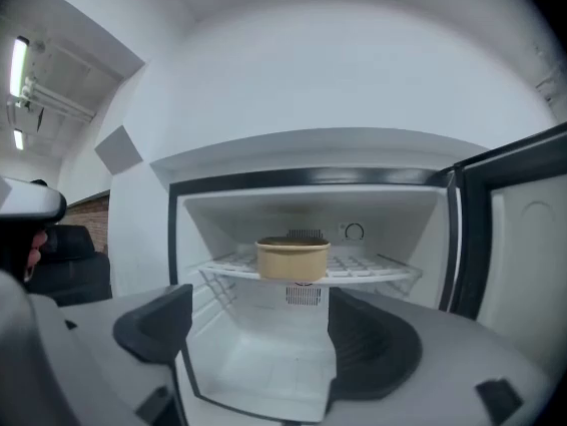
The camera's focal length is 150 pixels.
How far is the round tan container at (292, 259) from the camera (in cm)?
20.1
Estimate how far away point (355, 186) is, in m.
0.16
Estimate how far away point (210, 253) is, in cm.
28.6
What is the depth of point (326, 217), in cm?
35.1
